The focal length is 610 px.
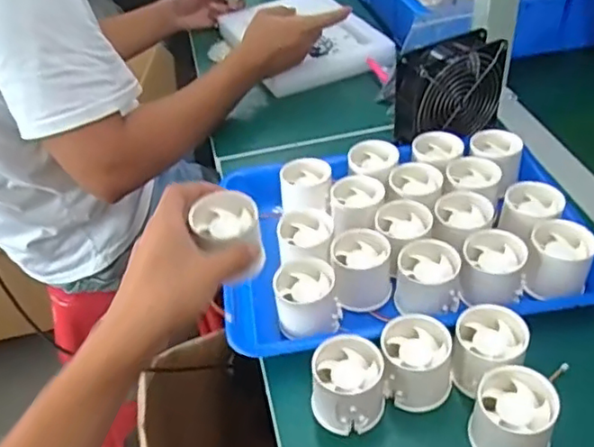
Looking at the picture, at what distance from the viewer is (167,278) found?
380 mm

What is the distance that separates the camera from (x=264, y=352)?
49.8cm

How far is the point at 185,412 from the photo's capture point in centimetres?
113.6

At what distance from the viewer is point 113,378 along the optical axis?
0.35m

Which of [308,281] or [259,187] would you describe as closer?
[308,281]

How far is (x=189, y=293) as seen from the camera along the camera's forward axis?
1.264ft

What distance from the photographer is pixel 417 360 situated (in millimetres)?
450

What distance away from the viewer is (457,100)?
66.6 centimetres

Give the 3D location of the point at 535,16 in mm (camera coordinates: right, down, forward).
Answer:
(324, -280, 823)

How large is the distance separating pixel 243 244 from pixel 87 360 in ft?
0.46

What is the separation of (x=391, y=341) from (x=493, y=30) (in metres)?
0.45

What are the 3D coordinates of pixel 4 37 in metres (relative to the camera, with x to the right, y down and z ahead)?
(-0.301, -0.192, 0.626)

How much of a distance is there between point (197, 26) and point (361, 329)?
2.267 feet

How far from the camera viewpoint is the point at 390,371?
45.0cm

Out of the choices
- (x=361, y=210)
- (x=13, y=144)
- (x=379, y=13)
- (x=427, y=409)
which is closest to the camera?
(x=427, y=409)

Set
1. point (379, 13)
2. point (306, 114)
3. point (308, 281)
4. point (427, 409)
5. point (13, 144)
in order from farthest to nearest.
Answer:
point (379, 13), point (306, 114), point (13, 144), point (308, 281), point (427, 409)

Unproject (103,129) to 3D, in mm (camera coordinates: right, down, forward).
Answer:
(-215, -105, 678)

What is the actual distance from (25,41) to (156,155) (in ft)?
0.61

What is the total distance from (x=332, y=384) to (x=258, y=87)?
505 mm

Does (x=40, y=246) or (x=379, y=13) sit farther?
(x=379, y=13)

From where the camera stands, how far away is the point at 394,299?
1.762 feet

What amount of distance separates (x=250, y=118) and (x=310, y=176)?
22.9 centimetres

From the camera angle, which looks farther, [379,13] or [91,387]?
[379,13]
